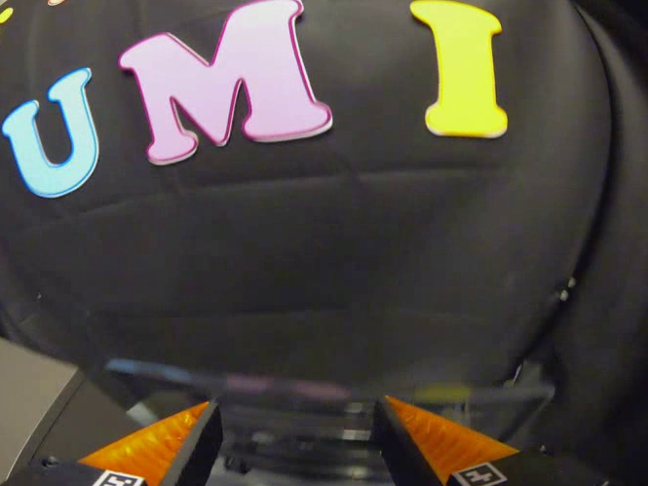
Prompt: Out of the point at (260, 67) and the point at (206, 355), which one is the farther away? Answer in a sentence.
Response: I think the point at (206, 355).

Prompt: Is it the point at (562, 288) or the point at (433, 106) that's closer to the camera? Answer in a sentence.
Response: The point at (433, 106) is closest.

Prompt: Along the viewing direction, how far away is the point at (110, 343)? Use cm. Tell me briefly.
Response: About 83.2 centimetres.

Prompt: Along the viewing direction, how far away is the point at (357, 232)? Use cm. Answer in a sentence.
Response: Its depth is about 60.3 centimetres.

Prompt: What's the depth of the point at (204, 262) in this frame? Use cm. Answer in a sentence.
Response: The depth is 65.2 centimetres.

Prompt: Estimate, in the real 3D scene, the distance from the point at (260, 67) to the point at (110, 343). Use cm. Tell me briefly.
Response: Somewhere around 100.3 centimetres.

